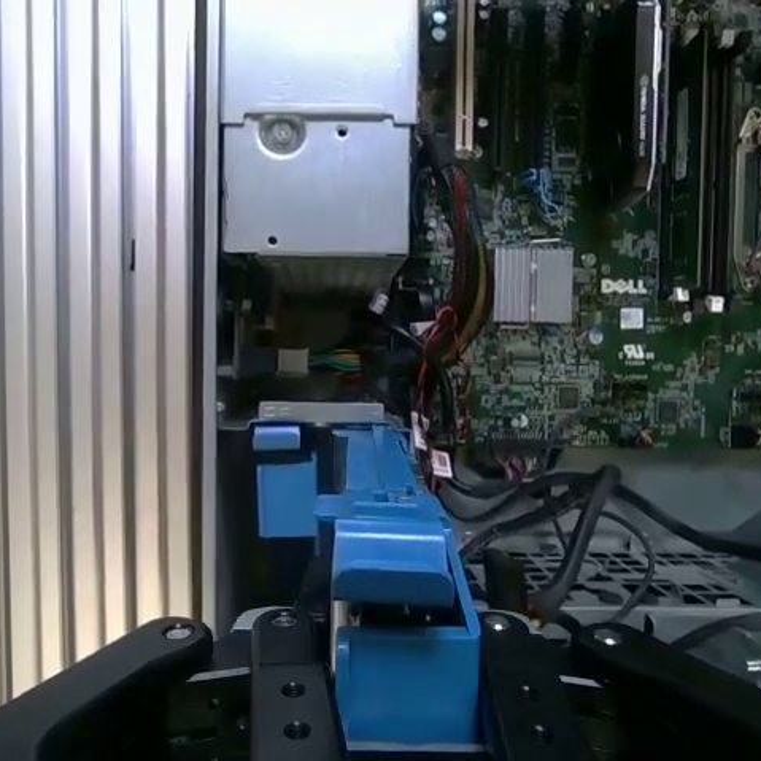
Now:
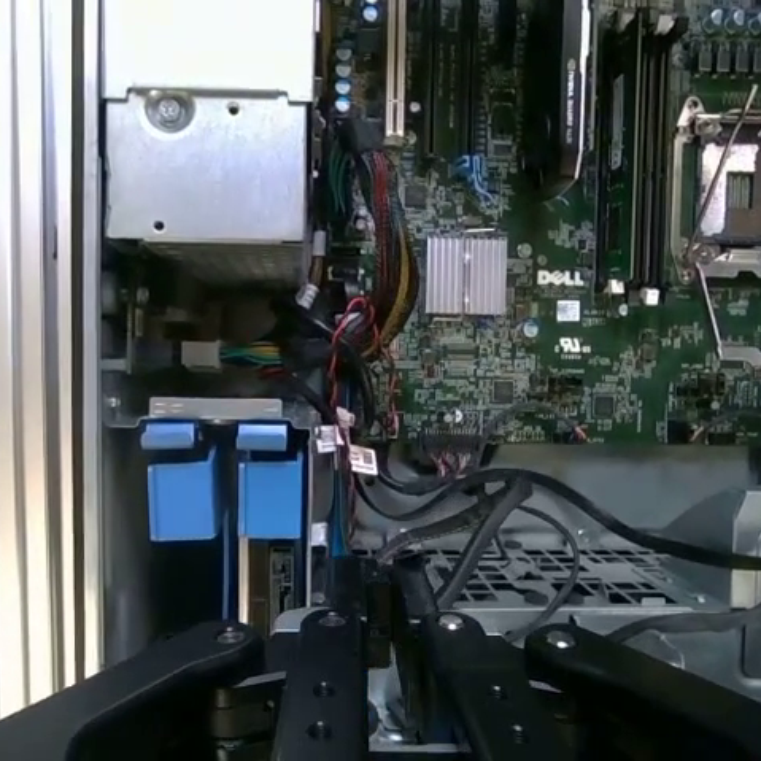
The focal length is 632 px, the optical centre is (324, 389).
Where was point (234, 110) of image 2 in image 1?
[342, 132]
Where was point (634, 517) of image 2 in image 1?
[701, 520]
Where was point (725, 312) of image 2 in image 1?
out of view
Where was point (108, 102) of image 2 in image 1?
[226, 126]
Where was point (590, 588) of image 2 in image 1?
[662, 589]
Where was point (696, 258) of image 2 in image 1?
[760, 265]
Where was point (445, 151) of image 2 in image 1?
[511, 164]
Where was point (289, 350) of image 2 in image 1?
[370, 357]
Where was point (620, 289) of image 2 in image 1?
[685, 297]
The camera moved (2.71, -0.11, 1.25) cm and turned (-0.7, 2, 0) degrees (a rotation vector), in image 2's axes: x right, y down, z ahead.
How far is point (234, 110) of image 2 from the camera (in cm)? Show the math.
Same point in image 1: (342, 132)
Lens distortion: small
Without the rotation = (342, 132) rotated by (0.7, -2, 0) degrees = (320, 123)
Shift in x = 320 − 234 = 86 px
Pixels from centre = 320 − 324 = -4 px
Depth = (focal length × move right − pixels from centre × move ahead) / shift = (632 × 2.71 − (-4) × 1.25) / 86 = (1712.72 − (-5)) / 86 = 1717.72 / 86 = 20.0 cm
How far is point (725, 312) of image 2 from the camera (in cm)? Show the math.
Same point in image 1: out of view, so can't triangulate
Estimated depth ≈ 35.3 cm
